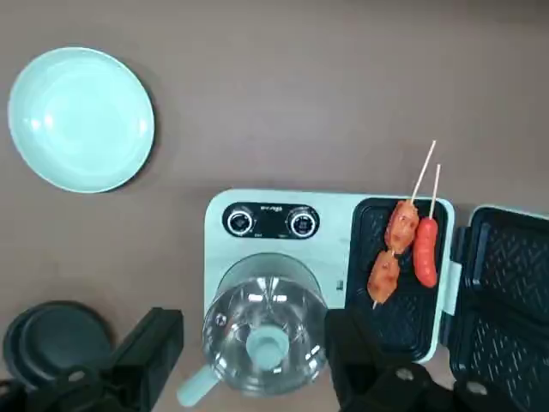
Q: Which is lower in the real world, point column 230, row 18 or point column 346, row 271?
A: point column 230, row 18
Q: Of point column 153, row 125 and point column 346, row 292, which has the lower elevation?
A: point column 153, row 125
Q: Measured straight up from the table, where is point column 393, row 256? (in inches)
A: 2.6
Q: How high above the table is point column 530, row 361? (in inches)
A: 7.1
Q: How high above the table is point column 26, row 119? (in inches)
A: 0.6
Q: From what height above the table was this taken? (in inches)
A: 20.0
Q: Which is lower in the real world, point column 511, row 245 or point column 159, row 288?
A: point column 159, row 288
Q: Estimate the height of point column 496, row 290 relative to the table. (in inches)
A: 5.0
